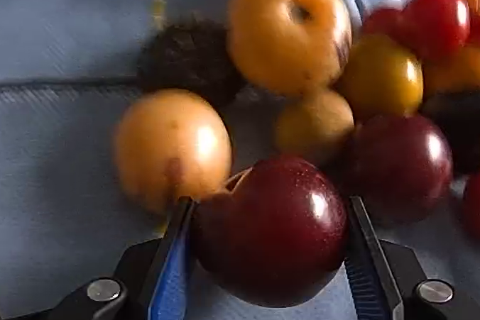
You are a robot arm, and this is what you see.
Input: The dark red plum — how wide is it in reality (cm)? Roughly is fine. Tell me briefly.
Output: Approximately 4 centimetres.
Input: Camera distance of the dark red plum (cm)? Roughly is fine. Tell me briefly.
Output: It's 10 centimetres away.
